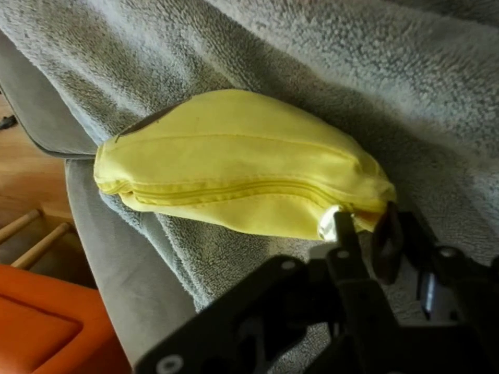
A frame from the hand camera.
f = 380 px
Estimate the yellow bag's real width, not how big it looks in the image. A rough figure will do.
about 74 millimeters
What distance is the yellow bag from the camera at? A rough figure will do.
about 191 millimeters
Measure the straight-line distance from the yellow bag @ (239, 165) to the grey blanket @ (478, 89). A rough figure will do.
about 111 millimeters
